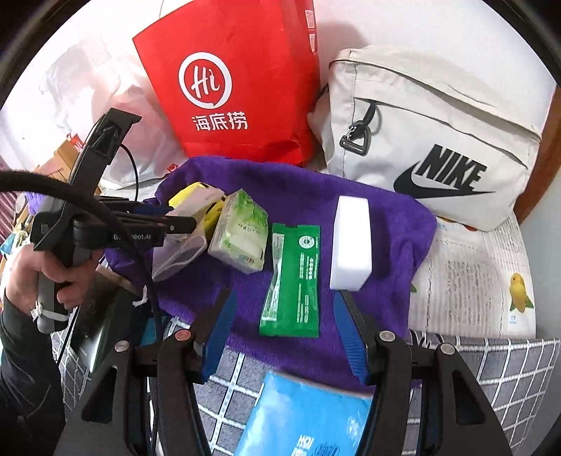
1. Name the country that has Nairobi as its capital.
Nairobi is the capital of Kenya.
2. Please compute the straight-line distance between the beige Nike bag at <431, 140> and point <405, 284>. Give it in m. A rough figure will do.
0.15
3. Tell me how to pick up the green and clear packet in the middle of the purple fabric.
Pinch it gently by its edges and lift it straight up, so that the thin wrapping doesn't tear.
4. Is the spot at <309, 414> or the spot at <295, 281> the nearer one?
spot at <309, 414>
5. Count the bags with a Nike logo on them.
There is one bag with a Nike logo.
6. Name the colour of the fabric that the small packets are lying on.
The fabric is purple.
